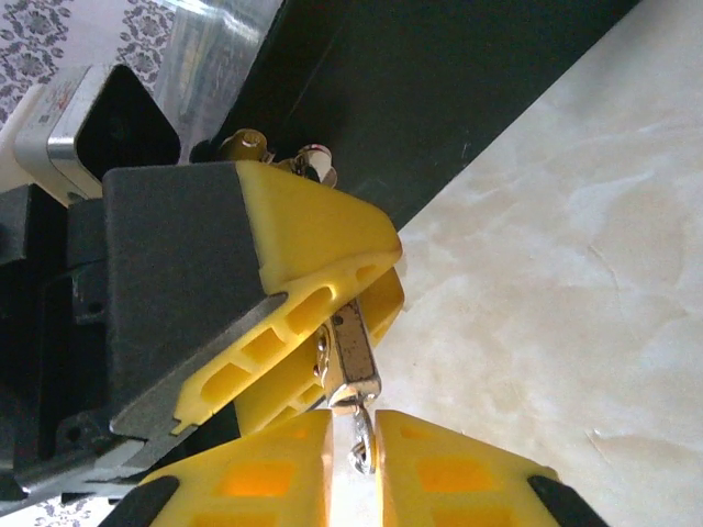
Operator: Let me check the distance from point (564, 492) to the padlock @ (352, 351).
Robot: 0.05 meters
Operator: depth of the padlock @ (352, 351)
Robot: 0.10 meters
Operator: How far away does point (580, 278) sit from the point where this was shot?
Robot: 0.12 meters
Operator: Say how far point (449, 118) is from point (179, 122).
Robot: 0.12 meters
Operator: Of the two, point (500, 444) and point (564, 492), which one is farther back?
Robot: point (500, 444)
Operator: Work out whether point (446, 343) or point (600, 258) is the more distant one.
Robot: point (446, 343)
Operator: From where this photo was taken, how far away is point (179, 122)?
Robot: 0.18 meters
Operator: Depth reading at point (449, 118)?
Robot: 0.14 meters
